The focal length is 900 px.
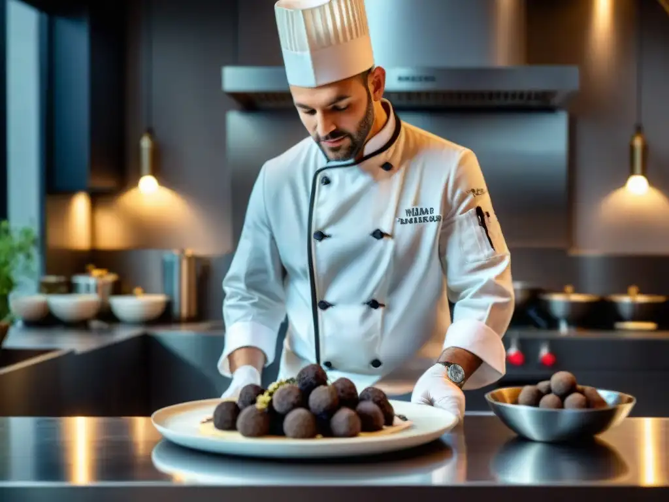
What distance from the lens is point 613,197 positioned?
4.35m

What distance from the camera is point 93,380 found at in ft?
10.9

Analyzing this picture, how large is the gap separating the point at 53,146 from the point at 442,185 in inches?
98.6

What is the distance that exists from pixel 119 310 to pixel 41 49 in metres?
1.24

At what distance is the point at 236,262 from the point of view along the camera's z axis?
223cm

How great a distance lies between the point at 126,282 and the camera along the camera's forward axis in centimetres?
450

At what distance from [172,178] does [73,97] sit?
2.10 ft

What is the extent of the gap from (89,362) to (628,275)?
2.55 metres

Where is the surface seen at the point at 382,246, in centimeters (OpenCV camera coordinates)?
(11, -1, 213)

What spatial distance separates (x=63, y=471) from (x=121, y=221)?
3356 millimetres

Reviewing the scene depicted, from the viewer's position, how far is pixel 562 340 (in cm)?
370

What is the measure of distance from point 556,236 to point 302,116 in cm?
267

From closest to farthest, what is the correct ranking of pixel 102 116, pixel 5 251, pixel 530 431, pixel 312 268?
pixel 530 431 → pixel 312 268 → pixel 5 251 → pixel 102 116

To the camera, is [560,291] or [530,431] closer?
[530,431]

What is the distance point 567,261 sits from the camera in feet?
14.2

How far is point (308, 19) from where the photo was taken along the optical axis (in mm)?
1915

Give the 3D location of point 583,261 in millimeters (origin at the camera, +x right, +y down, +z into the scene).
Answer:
(1195, 52, 4328)

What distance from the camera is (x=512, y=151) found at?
429cm

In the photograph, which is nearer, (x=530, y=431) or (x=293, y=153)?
(x=530, y=431)

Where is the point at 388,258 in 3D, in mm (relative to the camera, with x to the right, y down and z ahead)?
(127, 18, 2125)

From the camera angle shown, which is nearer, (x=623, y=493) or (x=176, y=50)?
(x=623, y=493)

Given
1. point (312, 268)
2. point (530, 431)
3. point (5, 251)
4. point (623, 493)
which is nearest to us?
point (623, 493)

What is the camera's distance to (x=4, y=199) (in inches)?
159
